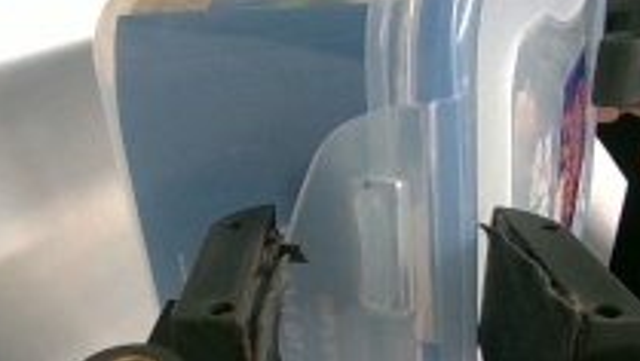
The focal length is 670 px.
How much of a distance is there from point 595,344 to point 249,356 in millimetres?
40

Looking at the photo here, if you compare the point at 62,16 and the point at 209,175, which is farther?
the point at 62,16

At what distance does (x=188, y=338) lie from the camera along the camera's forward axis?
76mm

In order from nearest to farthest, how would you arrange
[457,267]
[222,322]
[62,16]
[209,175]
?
[222,322], [457,267], [209,175], [62,16]

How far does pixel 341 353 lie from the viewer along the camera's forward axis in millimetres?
119

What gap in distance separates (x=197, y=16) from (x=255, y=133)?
0.076 feet

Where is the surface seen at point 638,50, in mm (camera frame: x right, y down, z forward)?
(108, -44, 229)

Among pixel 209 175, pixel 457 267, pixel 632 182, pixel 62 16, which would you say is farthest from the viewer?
pixel 632 182

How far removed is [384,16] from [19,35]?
133 millimetres

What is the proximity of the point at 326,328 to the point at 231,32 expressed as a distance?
0.180ft

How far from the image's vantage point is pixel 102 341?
6.10 inches

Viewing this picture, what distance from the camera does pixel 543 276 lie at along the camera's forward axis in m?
0.082

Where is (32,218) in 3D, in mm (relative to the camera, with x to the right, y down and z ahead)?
(-70, 9, 160)

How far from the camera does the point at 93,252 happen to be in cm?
16.7

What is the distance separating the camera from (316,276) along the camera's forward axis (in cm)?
11.4

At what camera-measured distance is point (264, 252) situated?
0.316 ft

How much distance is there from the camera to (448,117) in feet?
0.304

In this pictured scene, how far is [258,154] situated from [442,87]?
4.3 centimetres

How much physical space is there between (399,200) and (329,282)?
23mm

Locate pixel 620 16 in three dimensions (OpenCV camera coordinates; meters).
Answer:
(0.124, -0.067, 0.281)

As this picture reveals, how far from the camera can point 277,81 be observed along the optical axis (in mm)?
112

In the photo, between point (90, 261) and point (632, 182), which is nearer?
point (90, 261)

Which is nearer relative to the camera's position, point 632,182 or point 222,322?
point 222,322
